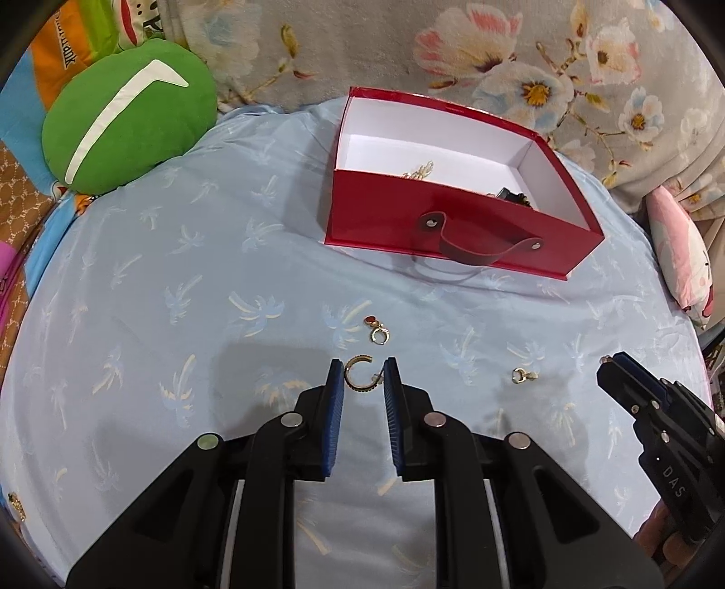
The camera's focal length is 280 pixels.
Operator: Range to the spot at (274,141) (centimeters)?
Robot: The spot at (274,141) sits about 36.6 centimeters away.
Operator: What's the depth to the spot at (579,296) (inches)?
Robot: Looks like 11.8 inches.
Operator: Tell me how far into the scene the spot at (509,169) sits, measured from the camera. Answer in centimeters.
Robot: Looks like 42.1 centimeters.
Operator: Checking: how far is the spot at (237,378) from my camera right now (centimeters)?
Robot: 19.5 centimeters, roughly.
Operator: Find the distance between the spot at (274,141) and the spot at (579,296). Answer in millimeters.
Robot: 499 millimeters
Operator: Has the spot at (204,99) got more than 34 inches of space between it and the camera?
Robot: No
